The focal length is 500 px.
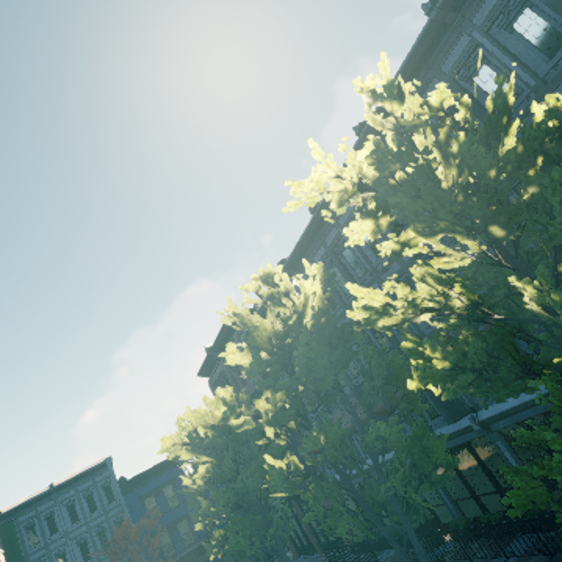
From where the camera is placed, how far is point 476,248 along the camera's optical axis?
904cm

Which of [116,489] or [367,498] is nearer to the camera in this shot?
[367,498]

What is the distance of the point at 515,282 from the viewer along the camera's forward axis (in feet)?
27.5

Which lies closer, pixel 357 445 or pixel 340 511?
pixel 340 511

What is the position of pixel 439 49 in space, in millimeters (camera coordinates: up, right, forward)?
(7102, 4732, 14937)

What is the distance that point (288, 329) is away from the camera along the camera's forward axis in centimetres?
1619

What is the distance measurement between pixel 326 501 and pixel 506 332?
1012 inches

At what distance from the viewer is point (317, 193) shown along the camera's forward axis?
8.53 m

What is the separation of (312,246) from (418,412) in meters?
9.24

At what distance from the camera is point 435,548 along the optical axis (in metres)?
23.8

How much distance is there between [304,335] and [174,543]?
37666 mm

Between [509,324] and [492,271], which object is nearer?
[509,324]

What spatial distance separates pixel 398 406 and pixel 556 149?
34.4 feet

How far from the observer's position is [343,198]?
8.23 metres

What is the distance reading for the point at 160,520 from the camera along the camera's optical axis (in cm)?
4612

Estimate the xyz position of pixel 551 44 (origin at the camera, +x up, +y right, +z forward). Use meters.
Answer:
(6.06, 6.76, 12.79)

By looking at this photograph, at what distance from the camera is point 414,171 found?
8.45 meters

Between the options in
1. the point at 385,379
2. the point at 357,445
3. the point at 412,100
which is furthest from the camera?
the point at 357,445

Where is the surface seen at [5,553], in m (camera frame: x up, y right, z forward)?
(-13.68, -14.29, 26.63)

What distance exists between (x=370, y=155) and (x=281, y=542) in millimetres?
24336

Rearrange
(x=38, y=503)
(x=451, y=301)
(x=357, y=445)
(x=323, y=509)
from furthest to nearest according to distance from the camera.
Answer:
(x=38, y=503) → (x=357, y=445) → (x=323, y=509) → (x=451, y=301)

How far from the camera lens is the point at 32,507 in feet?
143

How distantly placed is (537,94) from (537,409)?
977cm
